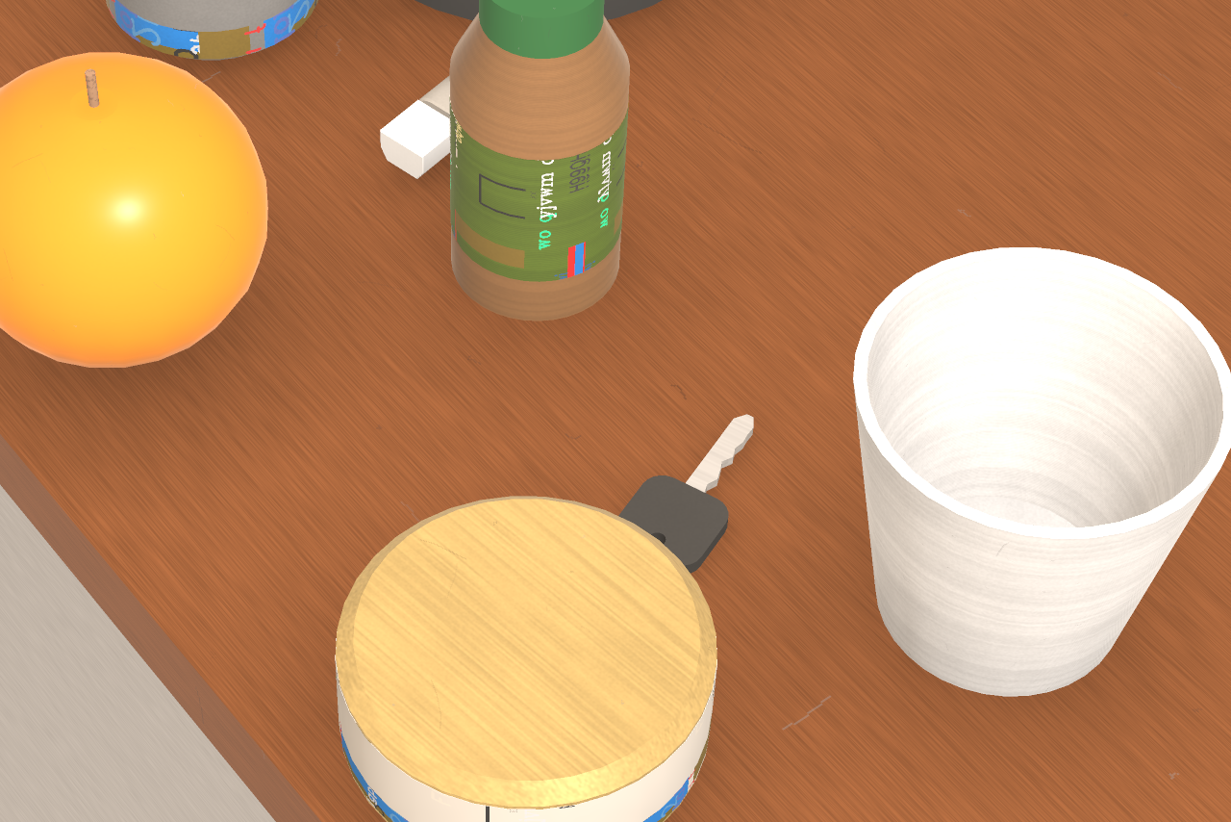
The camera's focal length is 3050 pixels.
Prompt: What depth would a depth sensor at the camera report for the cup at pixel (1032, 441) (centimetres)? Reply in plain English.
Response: Maybe 73.3 cm.

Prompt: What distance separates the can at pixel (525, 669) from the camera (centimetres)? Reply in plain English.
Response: That's 66.9 cm.

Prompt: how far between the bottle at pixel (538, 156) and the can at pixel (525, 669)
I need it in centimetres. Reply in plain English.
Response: My estimate is 13.6 cm.

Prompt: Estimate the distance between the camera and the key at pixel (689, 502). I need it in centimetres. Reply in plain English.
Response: About 74.1 cm.

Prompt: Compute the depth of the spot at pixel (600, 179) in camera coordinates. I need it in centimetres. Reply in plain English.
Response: I'd say 75.2 cm.

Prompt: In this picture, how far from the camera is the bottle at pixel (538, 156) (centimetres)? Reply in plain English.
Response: Close to 73.7 cm.

